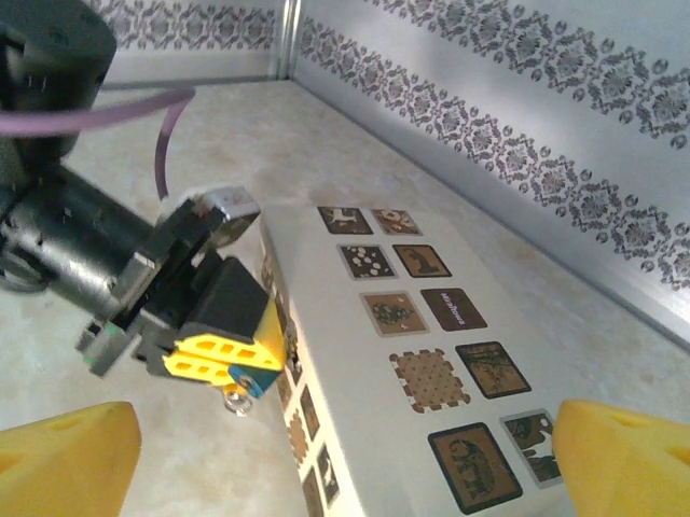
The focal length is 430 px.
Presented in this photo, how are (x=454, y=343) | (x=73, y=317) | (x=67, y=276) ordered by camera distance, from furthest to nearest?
(x=73, y=317)
(x=454, y=343)
(x=67, y=276)

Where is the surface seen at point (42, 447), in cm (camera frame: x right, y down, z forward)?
(-5.0, 3.1, 7.0)

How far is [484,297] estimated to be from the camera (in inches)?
12.70

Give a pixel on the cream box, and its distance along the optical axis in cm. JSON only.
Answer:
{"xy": [367, 355], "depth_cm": 25.4}

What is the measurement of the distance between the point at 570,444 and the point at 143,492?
0.252m

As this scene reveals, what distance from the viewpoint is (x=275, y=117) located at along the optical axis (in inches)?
26.60

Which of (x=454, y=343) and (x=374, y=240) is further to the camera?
(x=374, y=240)

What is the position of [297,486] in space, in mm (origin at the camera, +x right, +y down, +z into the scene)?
(-31, 144, 271)

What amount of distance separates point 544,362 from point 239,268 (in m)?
0.210

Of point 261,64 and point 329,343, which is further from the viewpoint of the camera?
point 261,64

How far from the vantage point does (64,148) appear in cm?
18.7

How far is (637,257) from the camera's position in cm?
51.1

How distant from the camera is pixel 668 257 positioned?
48.7 cm

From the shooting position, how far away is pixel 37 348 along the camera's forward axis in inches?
11.80

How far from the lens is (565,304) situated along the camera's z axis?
481 millimetres

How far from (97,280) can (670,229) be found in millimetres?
566

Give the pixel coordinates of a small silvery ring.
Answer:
(239, 401)

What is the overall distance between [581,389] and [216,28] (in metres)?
0.778

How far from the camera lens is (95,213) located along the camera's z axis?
204mm
